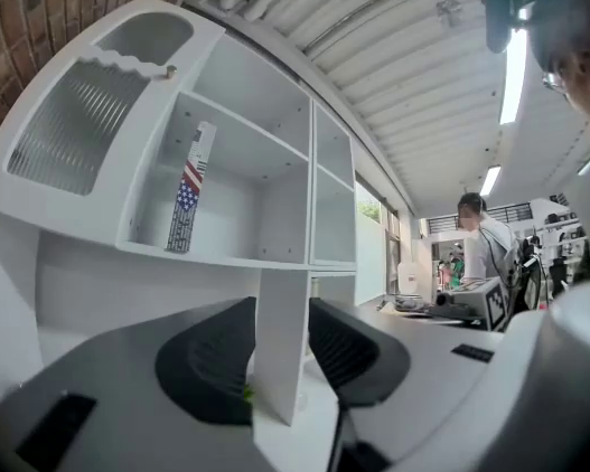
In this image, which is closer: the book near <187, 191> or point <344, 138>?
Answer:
The book near <187, 191>
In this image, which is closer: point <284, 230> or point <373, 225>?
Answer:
Point <284, 230>
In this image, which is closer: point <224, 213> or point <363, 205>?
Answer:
Point <224, 213>
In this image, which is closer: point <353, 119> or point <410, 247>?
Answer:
Point <353, 119>
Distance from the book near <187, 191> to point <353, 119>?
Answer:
Approx. 1840mm
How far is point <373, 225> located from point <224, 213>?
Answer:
Approx. 2610mm
